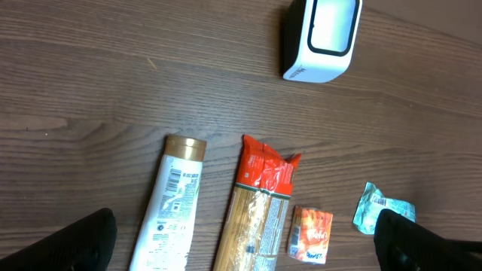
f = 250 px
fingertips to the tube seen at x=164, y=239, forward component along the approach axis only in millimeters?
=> 132 millimetres.
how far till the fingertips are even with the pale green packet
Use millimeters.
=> 267 millimetres.
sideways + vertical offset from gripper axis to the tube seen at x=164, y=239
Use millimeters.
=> Left by 90 millimetres, down by 162 millimetres.
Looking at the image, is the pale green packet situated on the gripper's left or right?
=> Right.
